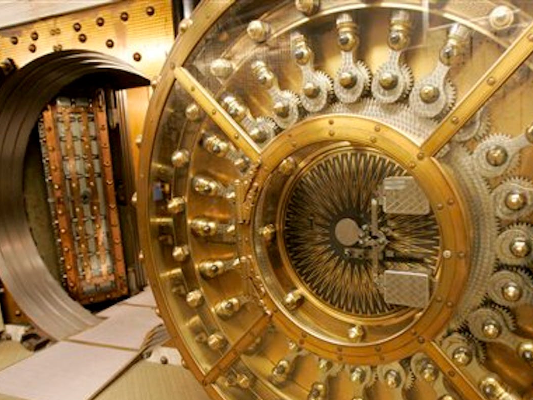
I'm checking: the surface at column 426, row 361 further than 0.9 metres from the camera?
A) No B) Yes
B) Yes
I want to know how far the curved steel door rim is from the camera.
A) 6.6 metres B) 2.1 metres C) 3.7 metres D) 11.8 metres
C) 3.7 metres
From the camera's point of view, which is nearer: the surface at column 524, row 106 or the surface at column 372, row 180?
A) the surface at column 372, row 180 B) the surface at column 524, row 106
B) the surface at column 524, row 106
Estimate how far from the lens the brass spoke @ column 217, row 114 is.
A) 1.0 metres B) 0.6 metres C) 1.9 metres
C) 1.9 metres
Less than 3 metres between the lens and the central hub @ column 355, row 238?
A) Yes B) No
A) Yes
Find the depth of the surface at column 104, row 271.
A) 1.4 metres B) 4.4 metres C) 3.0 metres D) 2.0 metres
B) 4.4 metres
